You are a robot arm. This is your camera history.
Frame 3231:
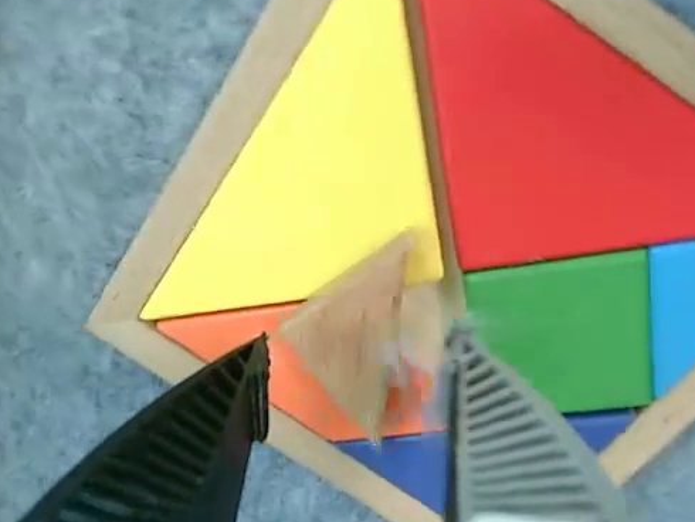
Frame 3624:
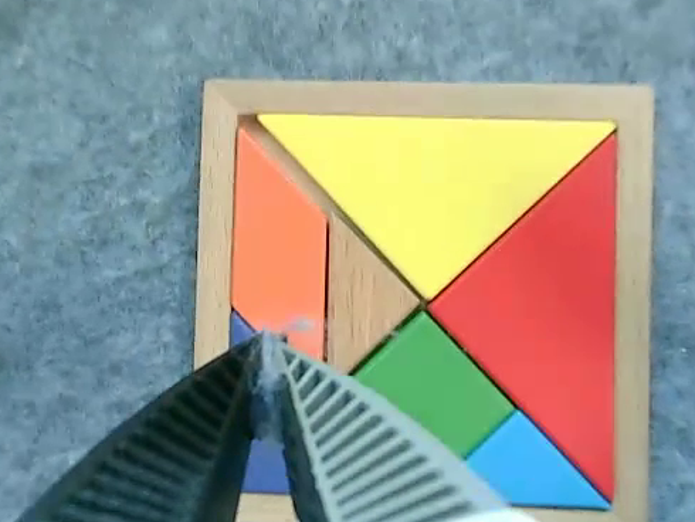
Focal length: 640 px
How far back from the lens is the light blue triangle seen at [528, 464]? 17.3 centimeters
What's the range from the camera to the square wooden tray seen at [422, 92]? 17.5 centimeters
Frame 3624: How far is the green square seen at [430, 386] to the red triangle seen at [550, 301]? 3.9 centimeters
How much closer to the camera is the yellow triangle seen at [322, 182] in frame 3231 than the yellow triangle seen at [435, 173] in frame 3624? 4.4 centimeters
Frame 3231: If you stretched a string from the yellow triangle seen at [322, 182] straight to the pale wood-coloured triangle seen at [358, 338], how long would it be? 3.3 centimeters
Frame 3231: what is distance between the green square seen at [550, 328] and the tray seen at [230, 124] 7.9 centimeters
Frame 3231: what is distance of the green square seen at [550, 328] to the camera 13.8 centimeters
